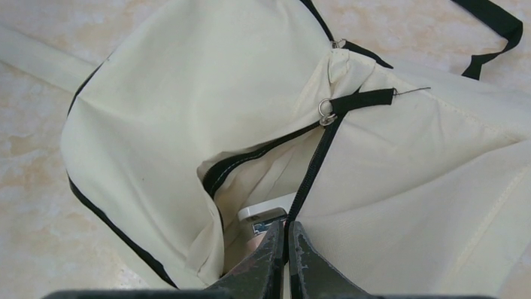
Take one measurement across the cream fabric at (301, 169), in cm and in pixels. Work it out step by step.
Actual size ≈ 38.0 cm
Edge pixels: (89, 82), (517, 258)
Size in pixels = √((517 − 89)² + (258 − 82)²) = 463 px
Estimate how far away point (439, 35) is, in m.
0.44
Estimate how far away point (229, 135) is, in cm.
27.6
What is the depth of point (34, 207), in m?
0.37
